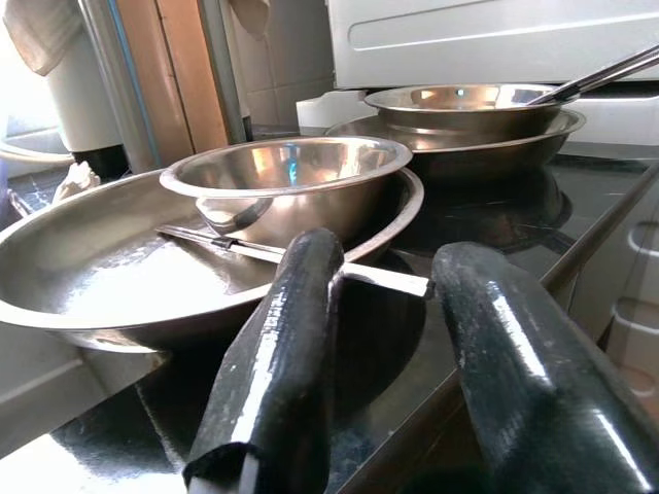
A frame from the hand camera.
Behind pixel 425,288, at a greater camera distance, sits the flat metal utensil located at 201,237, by 13 centimeters.
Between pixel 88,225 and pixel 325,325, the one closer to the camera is pixel 325,325.
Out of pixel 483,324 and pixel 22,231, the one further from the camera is pixel 22,231.
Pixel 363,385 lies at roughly 13 centimeters from the camera.
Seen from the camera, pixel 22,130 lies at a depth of 48 centimeters.
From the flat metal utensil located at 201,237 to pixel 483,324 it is 19 centimeters.
